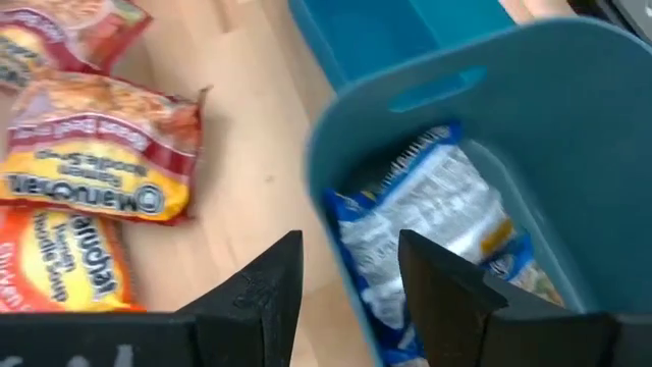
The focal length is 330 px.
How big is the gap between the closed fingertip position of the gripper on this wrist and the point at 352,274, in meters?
0.095

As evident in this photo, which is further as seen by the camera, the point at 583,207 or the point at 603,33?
the point at 583,207

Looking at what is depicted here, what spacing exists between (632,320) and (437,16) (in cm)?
30.6

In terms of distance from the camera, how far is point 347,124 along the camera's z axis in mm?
180

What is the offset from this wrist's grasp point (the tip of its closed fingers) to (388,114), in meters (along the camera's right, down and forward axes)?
(0.027, -0.060, 0.084)

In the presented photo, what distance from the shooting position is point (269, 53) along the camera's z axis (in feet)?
0.983

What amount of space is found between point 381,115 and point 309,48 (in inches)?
5.78

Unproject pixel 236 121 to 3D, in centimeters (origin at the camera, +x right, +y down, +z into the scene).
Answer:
(-7.5, -5.4, 28.2)

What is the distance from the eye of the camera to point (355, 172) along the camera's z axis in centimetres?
24.2

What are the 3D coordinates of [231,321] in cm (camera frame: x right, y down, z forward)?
(-1.3, 1.8, 4.4)

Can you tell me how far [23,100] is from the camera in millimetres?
222

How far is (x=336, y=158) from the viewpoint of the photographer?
19.7 centimetres

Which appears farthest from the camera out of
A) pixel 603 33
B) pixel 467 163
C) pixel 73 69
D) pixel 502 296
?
pixel 73 69

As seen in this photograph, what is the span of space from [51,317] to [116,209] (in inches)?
8.92

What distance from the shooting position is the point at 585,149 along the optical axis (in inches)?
8.08

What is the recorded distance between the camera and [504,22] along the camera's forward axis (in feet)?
0.759

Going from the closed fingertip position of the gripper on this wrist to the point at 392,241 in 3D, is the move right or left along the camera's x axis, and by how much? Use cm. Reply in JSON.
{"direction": "right", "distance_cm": 2.9}

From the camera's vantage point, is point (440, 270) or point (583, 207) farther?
point (583, 207)

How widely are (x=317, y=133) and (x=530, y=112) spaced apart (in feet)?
0.532

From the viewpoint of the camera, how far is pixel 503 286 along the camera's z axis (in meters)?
0.067

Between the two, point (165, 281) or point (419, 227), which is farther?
point (165, 281)

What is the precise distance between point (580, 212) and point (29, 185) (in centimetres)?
36.9

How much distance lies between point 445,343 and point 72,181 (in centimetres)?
24.4

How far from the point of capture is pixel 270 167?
0.891ft

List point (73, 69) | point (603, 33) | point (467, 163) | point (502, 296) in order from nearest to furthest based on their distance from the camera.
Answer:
1. point (502, 296)
2. point (603, 33)
3. point (467, 163)
4. point (73, 69)

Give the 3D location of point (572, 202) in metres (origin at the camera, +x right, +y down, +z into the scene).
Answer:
(0.174, 0.012, 0.229)

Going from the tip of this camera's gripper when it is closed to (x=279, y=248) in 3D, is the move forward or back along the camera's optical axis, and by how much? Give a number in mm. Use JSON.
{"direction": "back", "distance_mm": 20}
